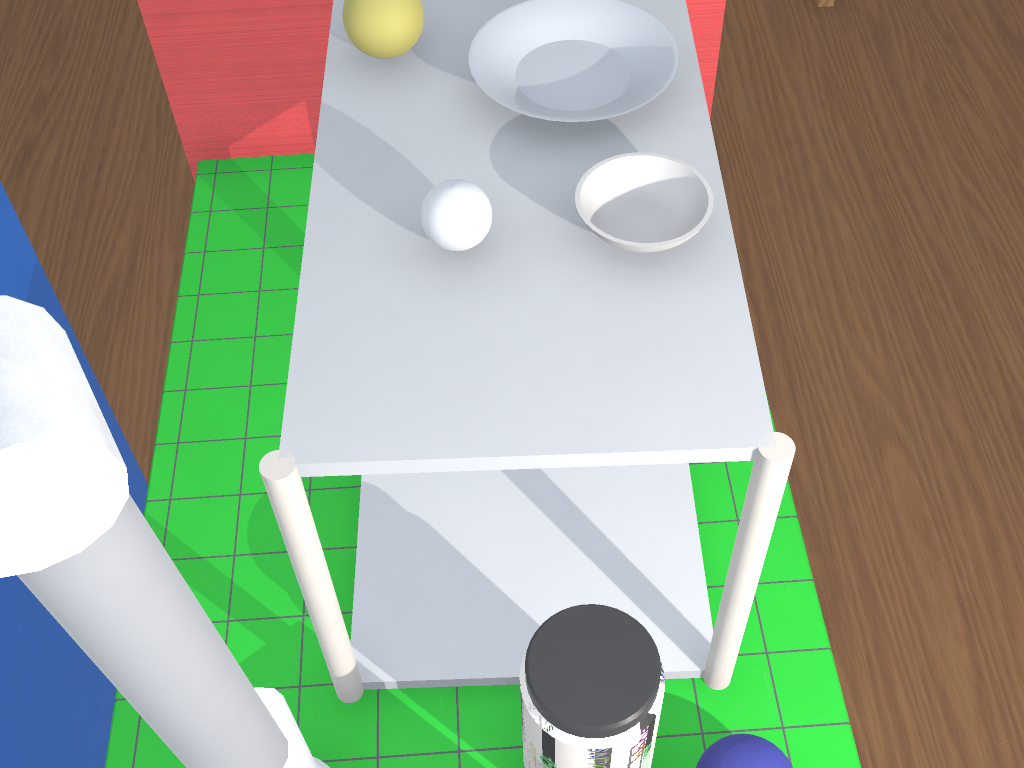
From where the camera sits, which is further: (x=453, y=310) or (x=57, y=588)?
(x=453, y=310)

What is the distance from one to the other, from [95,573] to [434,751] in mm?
420

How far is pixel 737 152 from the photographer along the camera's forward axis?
2427mm

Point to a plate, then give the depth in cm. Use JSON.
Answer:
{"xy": [573, 59], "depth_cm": 82.0}

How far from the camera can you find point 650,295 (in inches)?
26.95

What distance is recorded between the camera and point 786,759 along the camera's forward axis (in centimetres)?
74.6

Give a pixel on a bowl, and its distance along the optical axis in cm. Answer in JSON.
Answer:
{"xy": [644, 201], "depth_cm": 72.8}

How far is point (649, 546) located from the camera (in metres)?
0.892

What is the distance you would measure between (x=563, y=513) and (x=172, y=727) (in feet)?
1.345

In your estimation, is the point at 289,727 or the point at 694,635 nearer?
the point at 289,727

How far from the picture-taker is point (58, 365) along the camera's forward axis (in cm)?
40.4

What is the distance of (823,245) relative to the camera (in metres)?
2.253

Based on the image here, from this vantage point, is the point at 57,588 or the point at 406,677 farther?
the point at 406,677

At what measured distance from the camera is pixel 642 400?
25.06 inches

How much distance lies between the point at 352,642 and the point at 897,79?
7.029 feet

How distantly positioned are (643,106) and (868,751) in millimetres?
1171

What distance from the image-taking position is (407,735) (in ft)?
2.681

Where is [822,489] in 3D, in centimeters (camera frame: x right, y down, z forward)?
(50.6, 17.2, 190.7)

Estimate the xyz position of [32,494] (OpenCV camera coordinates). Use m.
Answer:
(-0.157, 0.036, 0.384)
